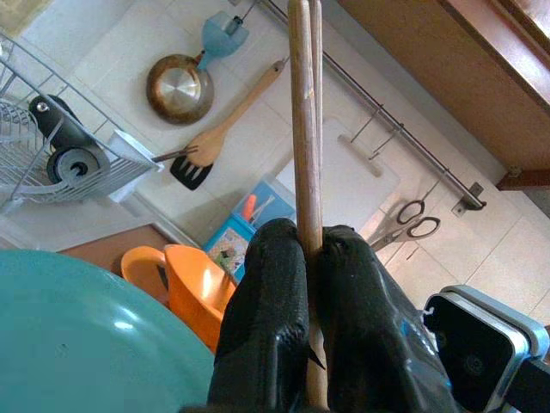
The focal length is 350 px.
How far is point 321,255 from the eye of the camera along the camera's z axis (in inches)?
3.34

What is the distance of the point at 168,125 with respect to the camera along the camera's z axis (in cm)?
75.8

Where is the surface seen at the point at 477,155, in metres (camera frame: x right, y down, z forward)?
(0.467, -0.124, 0.812)

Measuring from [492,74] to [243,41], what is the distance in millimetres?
473

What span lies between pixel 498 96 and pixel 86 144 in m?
0.684

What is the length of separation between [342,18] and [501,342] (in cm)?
76.0

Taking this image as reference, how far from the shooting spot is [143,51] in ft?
2.417

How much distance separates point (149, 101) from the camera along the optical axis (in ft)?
2.396

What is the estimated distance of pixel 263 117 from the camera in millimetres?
767

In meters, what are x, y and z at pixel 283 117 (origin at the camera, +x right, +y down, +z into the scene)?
(0.011, -0.200, 0.771)

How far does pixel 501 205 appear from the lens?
2.729 feet

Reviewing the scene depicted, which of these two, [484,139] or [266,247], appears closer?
[266,247]

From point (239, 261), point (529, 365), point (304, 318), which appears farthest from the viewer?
point (239, 261)

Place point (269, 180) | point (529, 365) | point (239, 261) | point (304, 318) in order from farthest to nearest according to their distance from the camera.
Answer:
point (269, 180), point (239, 261), point (529, 365), point (304, 318)

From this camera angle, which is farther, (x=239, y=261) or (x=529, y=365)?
(x=239, y=261)

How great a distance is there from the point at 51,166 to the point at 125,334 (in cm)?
26.9

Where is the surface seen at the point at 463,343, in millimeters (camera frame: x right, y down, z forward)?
(83, 61, 156)

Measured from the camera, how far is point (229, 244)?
650 millimetres

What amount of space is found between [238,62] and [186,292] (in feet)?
1.853

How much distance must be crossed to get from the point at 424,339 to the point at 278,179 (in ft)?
2.342

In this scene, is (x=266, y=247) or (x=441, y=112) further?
(x=441, y=112)

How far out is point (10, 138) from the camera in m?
0.450

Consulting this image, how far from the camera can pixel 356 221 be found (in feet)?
2.618
